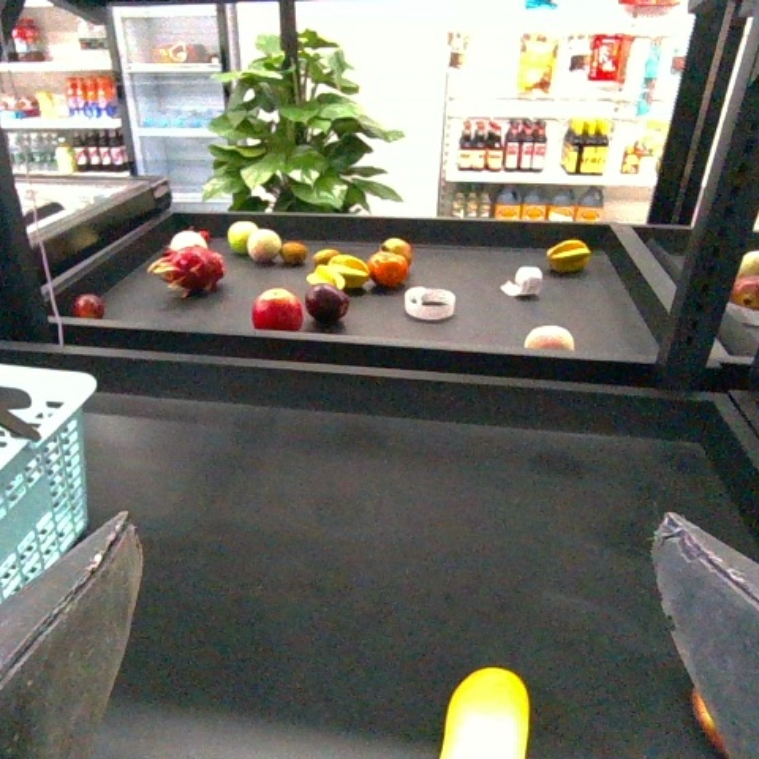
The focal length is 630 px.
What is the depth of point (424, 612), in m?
0.62
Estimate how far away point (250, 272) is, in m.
1.41
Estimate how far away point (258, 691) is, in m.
0.56
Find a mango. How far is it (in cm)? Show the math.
Location: (487, 715)
Opposite edges: (446, 713), (530, 713)
Size in the image = 530 - 446 = 84 px
Actual size ~ 6.6 cm
Distance = focal length * actual size / size in the image = 630 * 6.6 / 84 = 49.5 cm
